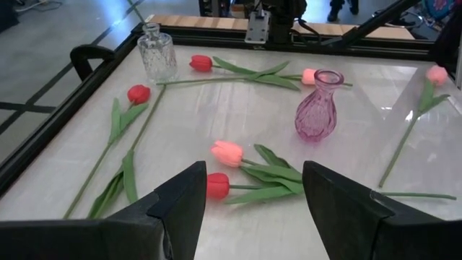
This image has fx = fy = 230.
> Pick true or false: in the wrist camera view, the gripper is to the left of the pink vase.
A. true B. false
A
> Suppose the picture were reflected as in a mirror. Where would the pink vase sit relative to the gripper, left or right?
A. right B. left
B
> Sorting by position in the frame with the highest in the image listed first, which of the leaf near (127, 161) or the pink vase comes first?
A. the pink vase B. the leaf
A
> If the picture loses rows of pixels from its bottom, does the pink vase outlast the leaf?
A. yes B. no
A
